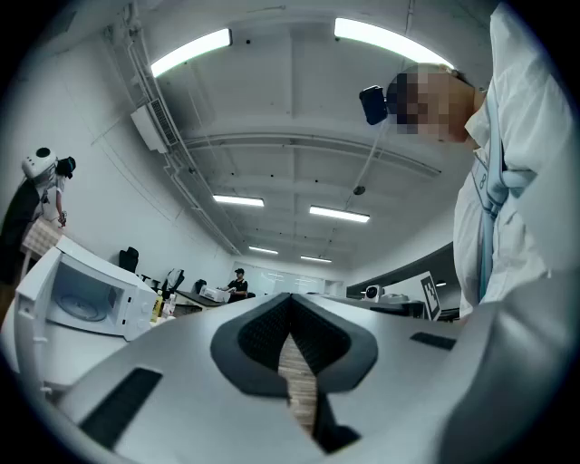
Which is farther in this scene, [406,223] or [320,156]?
[406,223]

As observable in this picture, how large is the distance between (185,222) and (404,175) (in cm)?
551.4

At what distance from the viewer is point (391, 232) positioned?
339.9cm

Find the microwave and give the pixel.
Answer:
(82, 294)

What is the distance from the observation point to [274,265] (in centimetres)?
595.4

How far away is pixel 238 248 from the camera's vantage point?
6158 millimetres

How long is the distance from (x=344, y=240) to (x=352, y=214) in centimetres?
284.4

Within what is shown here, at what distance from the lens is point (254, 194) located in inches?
147.70

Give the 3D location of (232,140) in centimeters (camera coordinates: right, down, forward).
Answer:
(-108.5, -170.2, 223.0)

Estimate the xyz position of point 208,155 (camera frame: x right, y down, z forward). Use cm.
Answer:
(-189.1, -173.5, 271.8)

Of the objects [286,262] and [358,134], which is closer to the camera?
[358,134]

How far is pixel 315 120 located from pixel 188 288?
17.638 ft

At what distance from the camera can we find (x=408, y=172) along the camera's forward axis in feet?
7.002

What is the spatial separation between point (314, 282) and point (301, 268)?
0.819 metres

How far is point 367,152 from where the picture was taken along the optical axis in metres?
1.998

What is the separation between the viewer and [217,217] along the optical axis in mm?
4419

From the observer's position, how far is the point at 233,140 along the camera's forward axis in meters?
2.249

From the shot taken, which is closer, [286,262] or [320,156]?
[320,156]
